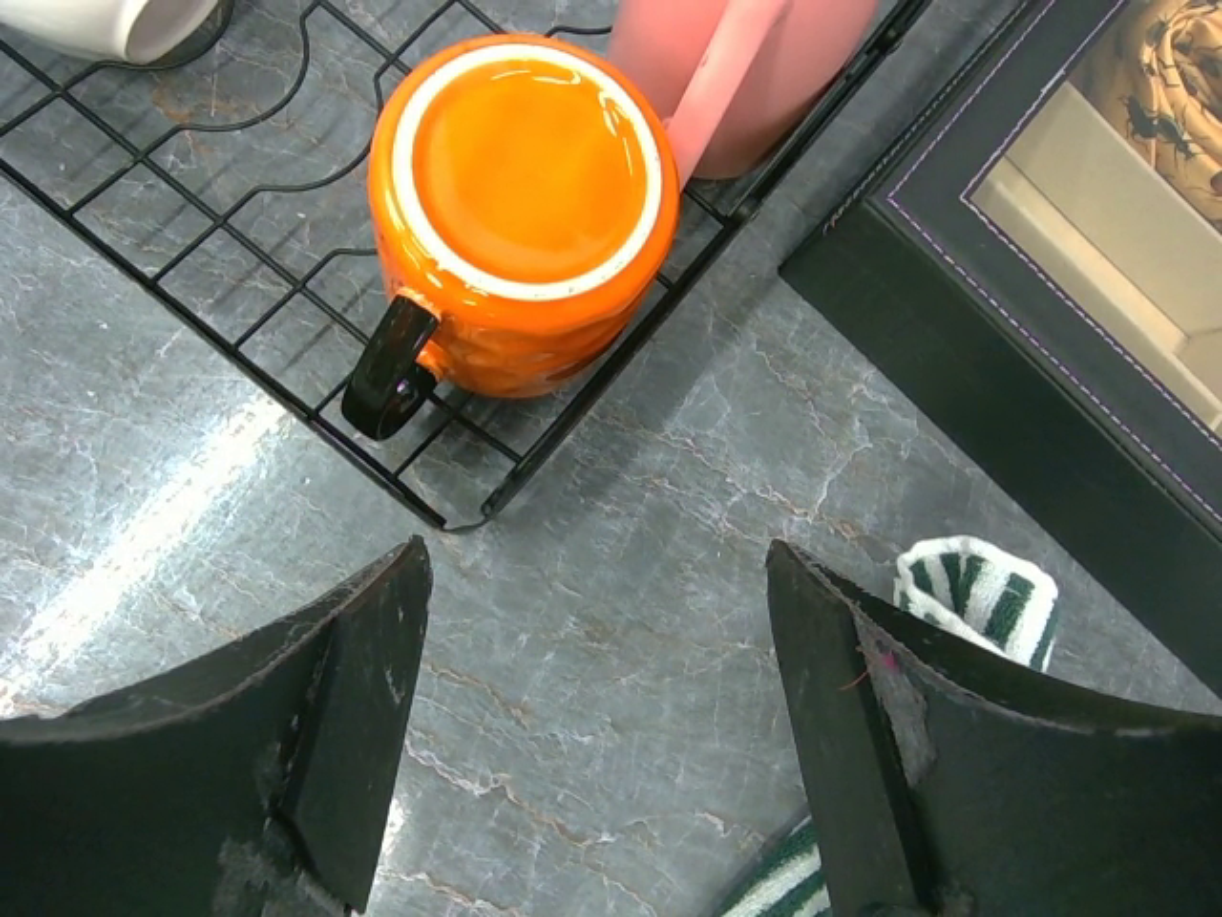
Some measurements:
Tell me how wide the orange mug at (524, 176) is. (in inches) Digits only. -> 3.0
